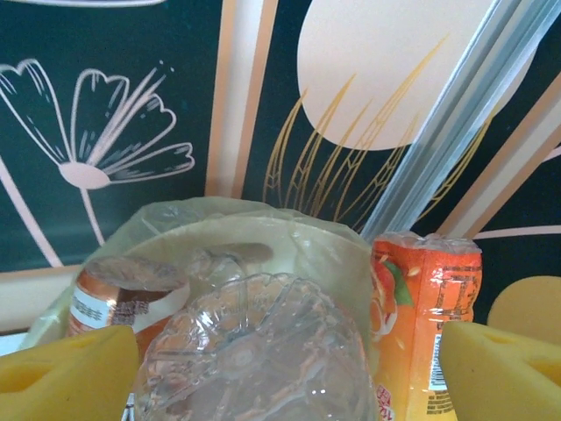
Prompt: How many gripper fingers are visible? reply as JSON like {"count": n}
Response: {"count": 2}

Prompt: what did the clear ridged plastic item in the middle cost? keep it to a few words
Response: Can't tell from the photo

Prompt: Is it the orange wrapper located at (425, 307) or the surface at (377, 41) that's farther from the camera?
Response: surface at (377, 41)

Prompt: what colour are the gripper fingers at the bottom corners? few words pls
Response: Yellow

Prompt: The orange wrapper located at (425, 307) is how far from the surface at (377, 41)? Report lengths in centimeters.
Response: 25

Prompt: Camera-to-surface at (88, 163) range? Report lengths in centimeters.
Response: 32

